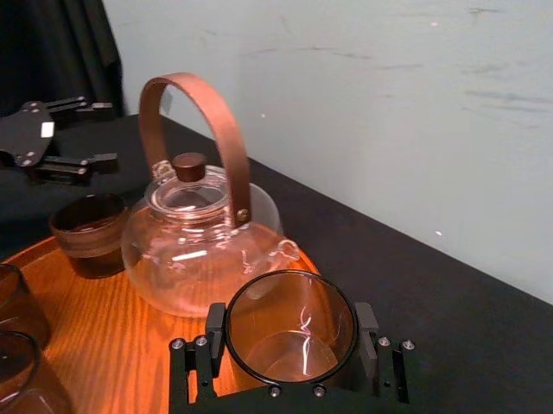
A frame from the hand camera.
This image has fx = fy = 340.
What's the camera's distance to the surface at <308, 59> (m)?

0.423 m

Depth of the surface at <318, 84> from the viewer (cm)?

42.7 cm

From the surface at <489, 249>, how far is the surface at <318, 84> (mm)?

271 mm

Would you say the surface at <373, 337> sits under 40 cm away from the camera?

yes

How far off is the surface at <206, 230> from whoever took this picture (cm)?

26.2 cm

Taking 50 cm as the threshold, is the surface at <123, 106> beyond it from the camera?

yes

